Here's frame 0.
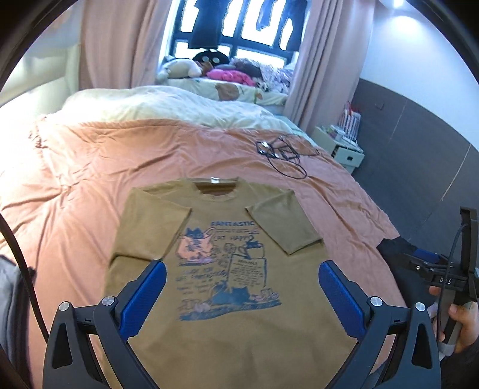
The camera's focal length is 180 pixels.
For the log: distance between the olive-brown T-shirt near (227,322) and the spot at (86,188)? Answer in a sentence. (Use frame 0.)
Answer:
The distance is about 57.9 cm.
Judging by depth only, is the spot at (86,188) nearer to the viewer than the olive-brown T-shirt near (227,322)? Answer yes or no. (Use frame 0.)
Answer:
No.
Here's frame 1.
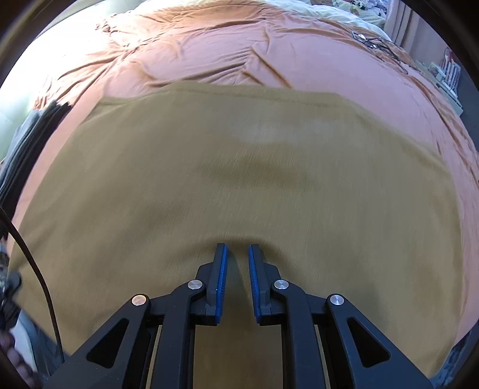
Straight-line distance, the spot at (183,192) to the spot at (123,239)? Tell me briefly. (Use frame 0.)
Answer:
Looks like 22.2 cm.
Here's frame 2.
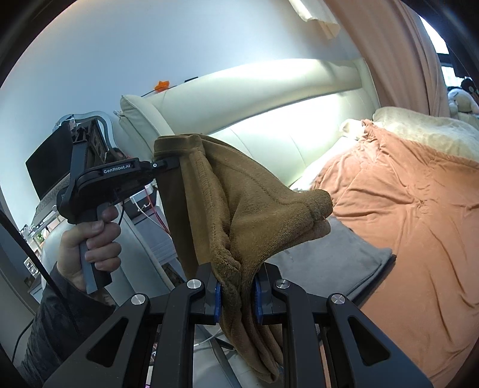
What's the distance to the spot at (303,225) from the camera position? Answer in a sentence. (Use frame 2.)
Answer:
It's roughly 9.3 cm from the lens.
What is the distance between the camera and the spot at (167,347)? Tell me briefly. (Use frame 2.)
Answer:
4.4 cm from the camera.
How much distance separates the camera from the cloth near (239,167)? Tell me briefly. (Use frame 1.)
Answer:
Approximately 15.5 cm.
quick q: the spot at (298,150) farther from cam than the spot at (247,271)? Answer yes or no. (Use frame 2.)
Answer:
Yes.
